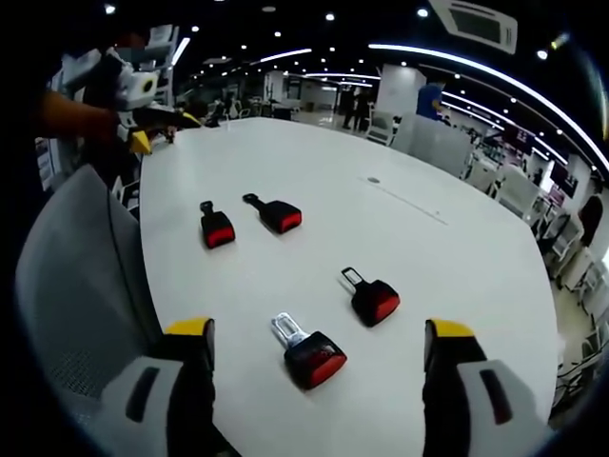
3D dist the point at (385, 381) to the point at (411, 191)	53.2 centimeters
distant one of the point at (403, 103), the point at (385, 381)	the point at (403, 103)
the point at (249, 67) distance from lens	473.9 centimeters
nearer item, the point at (464, 261) vs the point at (411, 191)	the point at (464, 261)
the point at (262, 85) depth	524.7 centimeters
